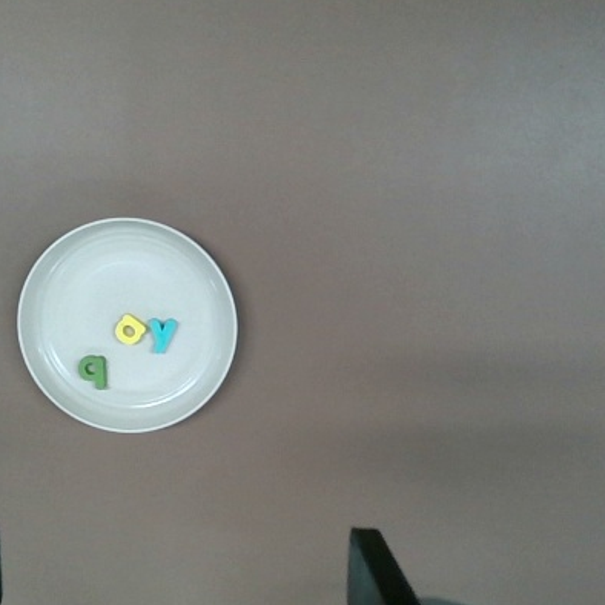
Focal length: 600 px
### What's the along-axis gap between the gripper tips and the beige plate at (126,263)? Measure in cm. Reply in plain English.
In the pointing direction, the distance still to close between the jaws and the beige plate at (126,263) is 39.3 cm.

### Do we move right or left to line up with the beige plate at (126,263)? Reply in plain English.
In the photo, the beige plate at (126,263) is found to the left of the gripper.

